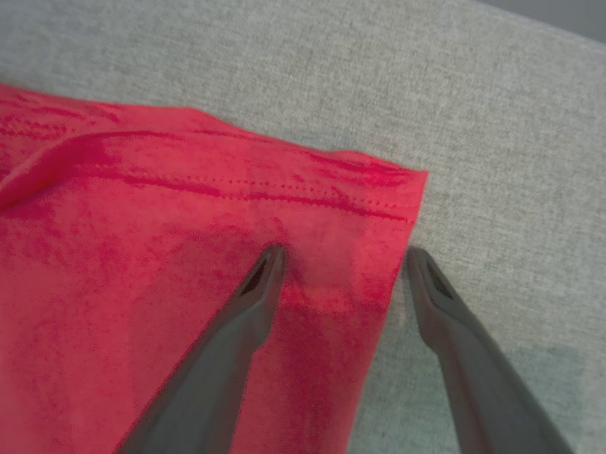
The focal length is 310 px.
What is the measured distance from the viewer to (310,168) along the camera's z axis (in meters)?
0.114

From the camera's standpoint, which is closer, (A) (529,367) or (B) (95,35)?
(A) (529,367)

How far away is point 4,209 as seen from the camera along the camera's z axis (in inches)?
4.66

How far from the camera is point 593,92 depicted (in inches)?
4.28

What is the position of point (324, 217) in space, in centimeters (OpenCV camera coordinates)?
(0.8, -0.3, 11.6)

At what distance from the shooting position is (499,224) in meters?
0.110

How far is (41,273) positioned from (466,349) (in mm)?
141

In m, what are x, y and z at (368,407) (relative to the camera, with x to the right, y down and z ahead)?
(0.025, 0.068, 0.113)

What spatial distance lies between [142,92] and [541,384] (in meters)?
0.187

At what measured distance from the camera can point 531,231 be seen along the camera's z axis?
10.9 centimetres

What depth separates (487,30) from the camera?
11.4 centimetres

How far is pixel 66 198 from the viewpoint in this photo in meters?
0.112

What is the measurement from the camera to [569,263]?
10.7 cm

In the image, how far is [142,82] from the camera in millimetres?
125

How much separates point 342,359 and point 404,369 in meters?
0.023

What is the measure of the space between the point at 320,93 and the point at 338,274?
69mm

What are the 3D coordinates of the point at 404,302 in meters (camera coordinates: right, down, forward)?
(0.038, 0.028, 0.112)

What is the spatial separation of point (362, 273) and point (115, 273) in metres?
0.088

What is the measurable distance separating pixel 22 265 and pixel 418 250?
13.9cm
